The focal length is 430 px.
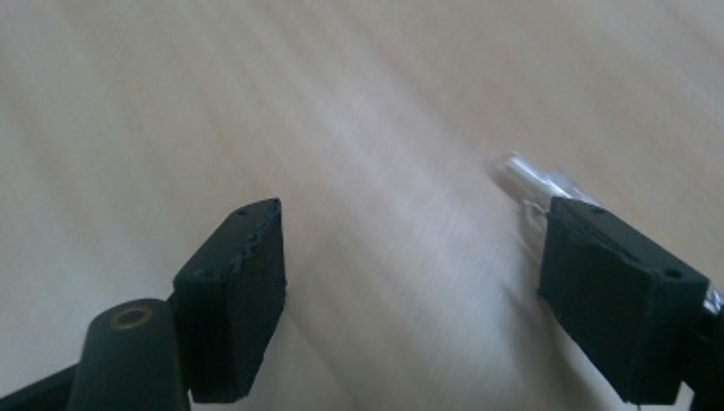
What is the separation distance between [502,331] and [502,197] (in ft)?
0.11

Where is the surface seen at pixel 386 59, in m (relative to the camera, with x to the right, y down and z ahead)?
(0.008, -0.045, 0.133)

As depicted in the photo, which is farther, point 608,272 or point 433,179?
point 433,179

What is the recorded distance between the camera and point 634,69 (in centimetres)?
12.3

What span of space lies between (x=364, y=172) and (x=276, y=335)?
1.91 inches

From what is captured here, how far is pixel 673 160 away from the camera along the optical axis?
0.11m

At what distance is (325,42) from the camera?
0.14m

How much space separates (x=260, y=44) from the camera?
0.460ft

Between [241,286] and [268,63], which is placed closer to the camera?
[241,286]

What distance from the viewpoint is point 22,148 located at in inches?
5.29

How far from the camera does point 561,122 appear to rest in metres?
0.12

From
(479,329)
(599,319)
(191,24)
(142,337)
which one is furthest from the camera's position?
(191,24)

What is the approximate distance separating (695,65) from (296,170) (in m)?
0.12

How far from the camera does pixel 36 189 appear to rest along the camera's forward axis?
0.421 ft

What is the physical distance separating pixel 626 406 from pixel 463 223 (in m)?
0.05

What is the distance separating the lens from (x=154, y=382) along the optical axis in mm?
47

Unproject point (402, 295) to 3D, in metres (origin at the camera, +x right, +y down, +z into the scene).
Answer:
(0.010, 0.022, 0.106)

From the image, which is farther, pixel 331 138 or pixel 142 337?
pixel 331 138

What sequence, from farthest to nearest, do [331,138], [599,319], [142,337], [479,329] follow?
[331,138]
[479,329]
[599,319]
[142,337]

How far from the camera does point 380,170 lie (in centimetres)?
11.9

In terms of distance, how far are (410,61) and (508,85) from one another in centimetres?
3.1

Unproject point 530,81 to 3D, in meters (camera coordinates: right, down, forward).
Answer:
(0.050, -0.037, 0.125)
